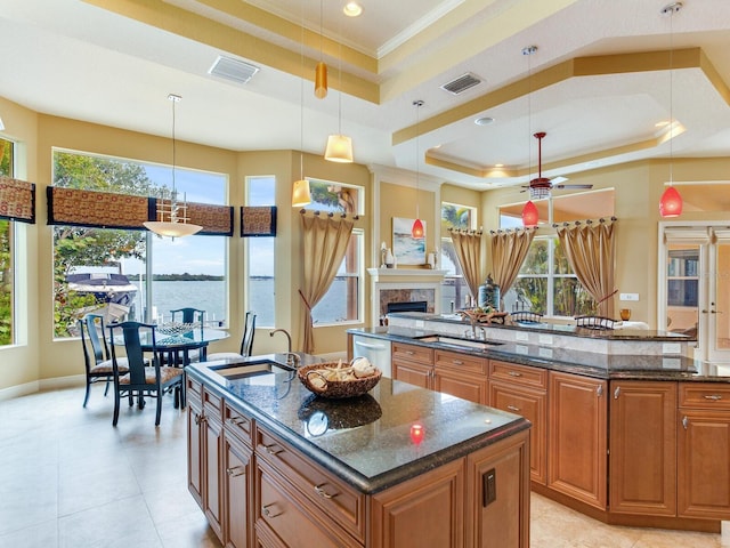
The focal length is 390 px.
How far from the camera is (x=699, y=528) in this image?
2.37m

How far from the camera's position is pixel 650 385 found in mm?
2375

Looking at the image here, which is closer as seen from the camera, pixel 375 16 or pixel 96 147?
pixel 375 16

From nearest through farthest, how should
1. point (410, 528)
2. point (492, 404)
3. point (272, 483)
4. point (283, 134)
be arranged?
point (410, 528)
point (272, 483)
point (492, 404)
point (283, 134)

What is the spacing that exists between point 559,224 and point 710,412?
18.6 ft

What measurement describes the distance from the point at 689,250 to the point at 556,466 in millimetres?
5640

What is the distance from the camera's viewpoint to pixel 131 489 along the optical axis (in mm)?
2809

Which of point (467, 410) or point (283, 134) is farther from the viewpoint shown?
point (283, 134)

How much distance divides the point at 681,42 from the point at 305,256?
504 cm

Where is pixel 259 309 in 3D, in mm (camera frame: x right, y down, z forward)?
(-1735, 591, 6402)

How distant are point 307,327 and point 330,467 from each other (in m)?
5.16

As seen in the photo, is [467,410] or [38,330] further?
[38,330]

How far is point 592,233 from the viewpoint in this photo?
6879mm

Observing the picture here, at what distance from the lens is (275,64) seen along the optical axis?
3410mm

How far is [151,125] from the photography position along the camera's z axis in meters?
5.29

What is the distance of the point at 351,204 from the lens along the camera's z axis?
707cm

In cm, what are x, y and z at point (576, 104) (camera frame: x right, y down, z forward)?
(255, -204, 469)

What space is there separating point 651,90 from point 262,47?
3.69 m

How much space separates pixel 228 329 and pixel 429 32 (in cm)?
510

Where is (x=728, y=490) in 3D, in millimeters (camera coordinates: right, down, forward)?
(2166, 1289, 2320)

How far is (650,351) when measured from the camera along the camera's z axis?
9.44ft

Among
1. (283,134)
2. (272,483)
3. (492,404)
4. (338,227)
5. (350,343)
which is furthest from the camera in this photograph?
(338,227)

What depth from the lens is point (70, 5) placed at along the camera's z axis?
263 centimetres
